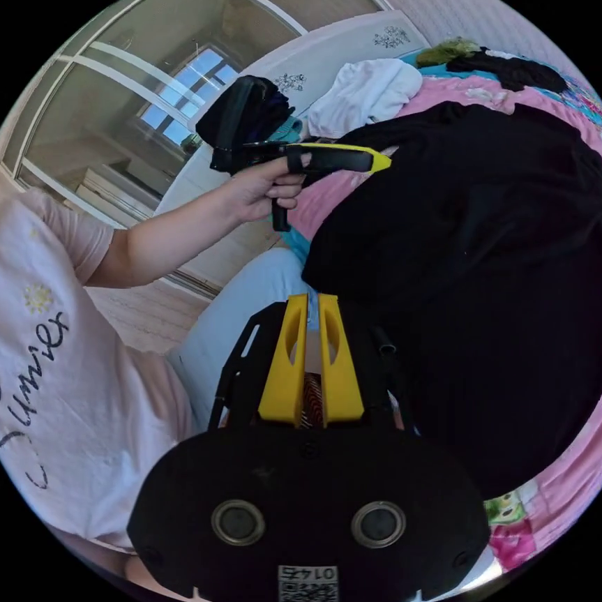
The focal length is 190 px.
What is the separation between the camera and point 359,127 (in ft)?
1.210

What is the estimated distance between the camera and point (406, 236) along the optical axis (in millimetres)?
227

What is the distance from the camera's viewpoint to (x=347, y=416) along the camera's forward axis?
5.7 centimetres

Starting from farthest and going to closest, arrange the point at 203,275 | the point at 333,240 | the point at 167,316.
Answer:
the point at 203,275 → the point at 167,316 → the point at 333,240

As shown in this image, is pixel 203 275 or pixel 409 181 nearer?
pixel 409 181

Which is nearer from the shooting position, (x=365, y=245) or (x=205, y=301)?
(x=365, y=245)

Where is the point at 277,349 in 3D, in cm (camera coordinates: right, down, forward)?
(-1.0, 2.0, 8.2)

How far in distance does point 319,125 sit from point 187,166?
0.895m

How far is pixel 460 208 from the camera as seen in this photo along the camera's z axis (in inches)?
6.91

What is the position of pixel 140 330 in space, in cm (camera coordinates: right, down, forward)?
(-93.6, 17.5, 91.3)

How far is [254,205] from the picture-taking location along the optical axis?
0.242 meters

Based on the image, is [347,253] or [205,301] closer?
[347,253]

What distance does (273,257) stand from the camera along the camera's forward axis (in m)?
0.403

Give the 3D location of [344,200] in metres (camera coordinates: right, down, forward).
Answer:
(0.078, -0.182, 0.320)

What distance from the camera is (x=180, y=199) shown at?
101.7 centimetres

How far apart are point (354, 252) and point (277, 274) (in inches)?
6.27

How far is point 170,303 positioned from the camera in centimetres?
122.9

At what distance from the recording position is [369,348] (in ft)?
0.261

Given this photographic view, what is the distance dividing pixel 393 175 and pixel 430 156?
0.074 metres

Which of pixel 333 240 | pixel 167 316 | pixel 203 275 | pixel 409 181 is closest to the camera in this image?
pixel 409 181

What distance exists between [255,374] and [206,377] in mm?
249

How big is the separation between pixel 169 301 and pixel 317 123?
54.40 inches

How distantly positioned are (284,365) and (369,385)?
0.109ft
